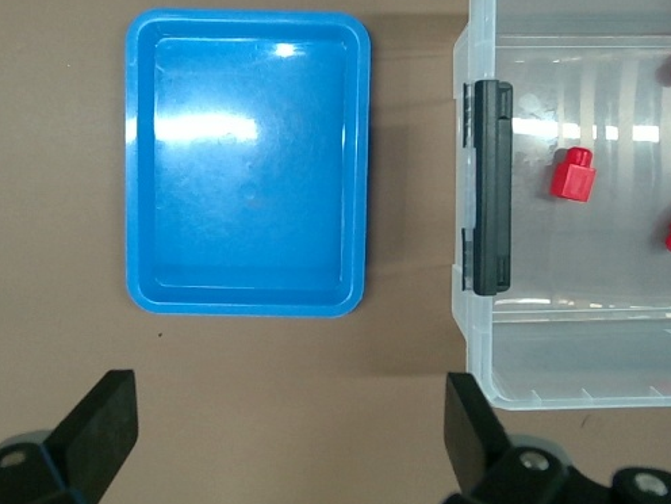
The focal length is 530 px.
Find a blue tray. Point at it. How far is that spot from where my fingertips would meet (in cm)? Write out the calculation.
Where the fingertips would meet: pixel (290, 403), depth ≈ 16.4 cm
Blue tray: pixel (145, 164), depth ≈ 58.5 cm
Forward = object depth − fingertip depth = 58.5 − 16.4 = 42.1 cm
Right of the fingertips ≈ -18.9 cm
Down from the fingertips ≈ -10.7 cm
Total distance = √(forward² + right² + down²) = √(42.1² + (-18.9)² + (-10.7)²) = 47.4 cm
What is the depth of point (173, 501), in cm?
62.8
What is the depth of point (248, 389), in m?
0.62
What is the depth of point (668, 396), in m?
0.43
